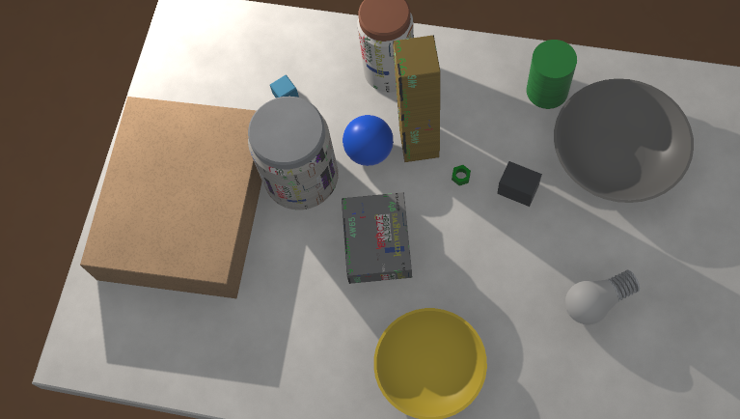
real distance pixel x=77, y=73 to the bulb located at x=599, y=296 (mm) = 1590
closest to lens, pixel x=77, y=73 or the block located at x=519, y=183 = block located at x=519, y=183
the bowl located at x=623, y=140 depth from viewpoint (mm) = 1031
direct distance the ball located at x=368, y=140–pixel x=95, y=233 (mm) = 306
